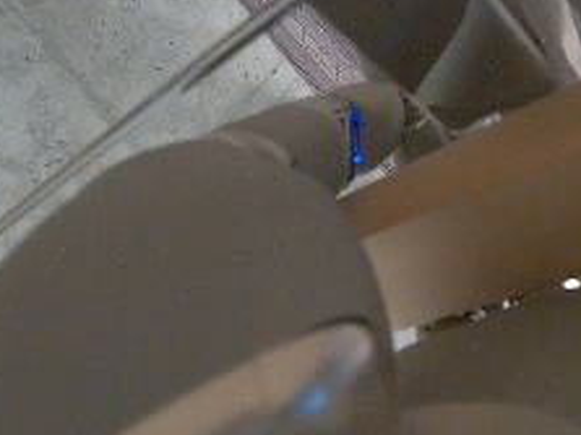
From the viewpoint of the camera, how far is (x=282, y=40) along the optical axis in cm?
84.7

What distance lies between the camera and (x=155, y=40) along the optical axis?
2.905 ft

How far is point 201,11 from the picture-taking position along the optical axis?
0.924 metres

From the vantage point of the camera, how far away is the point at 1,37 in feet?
2.572

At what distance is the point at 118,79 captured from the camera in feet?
2.829

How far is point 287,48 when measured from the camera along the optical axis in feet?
2.806

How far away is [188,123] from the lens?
92.1 centimetres
